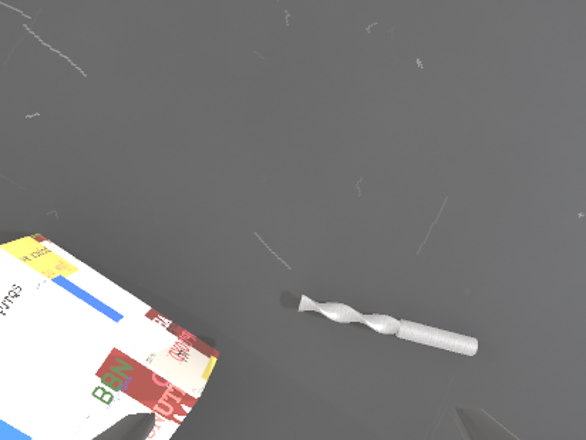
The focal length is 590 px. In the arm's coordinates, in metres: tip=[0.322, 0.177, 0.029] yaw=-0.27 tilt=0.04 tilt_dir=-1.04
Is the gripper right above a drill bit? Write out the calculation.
Drill bit: pixel (396, 326)
Where the gripper would land: (307, 353)
Error right in the picture ≈ 0.033 m
Error up in the picture ≈ 0.012 m
Picture right, in the arm's axes = (cos(yaw), sin(yaw)) = (cos(-0.27), sin(-0.27)) = (0.964, -0.267)
Picture up, in the arm's axes = (-sin(yaw), cos(yaw)) = (0.267, 0.964)
Move = error right × picture right + error up × picture up = 0.033 × (0.964, -0.267) + 0.012 × (0.267, 0.964) = (0.035, 0.003) m
Goal = tip + move = (0.322, 0.177) + (0.035, 0.003) = (0.357, 0.180) m
Length of the move = √(0.035² + 0.003²) = 0.035 m
Lined up (within 0.02 m)? 0.035 ≥ 0.02, so no
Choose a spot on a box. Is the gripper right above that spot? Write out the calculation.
Box: pixel (27, 392)
Where the gripper would land: (307, 353)
Error right in the picture ≈ -0.083 m
Error up in the picture ≈ 0.005 m (as if seen from straight overhead; perspective puts the point's pixel below the landing spot)
Picture right, in the arm's axes = (cos(yaw), sin(yaw)) = (cos(-0.27), sin(-0.27)) = (0.964, -0.267)
Picture up, in the arm's axes = (-sin(yaw), cos(yaw)) = (0.267, 0.964)
Move = error right × picture right + error up × picture up = -0.083 × (0.964, -0.267) + 0.005 × (0.267, 0.964) = (-0.079, 0.027) m
Goal = tip + move = (0.322, 0.177) + (-0.079, 0.027) = (0.243, 0.204) m
Length of the move = √((-0.079)² + 0.027²) = 0.083 m
Lined up (within 0.02 m)? 0.083 ≥ 0.02, so no
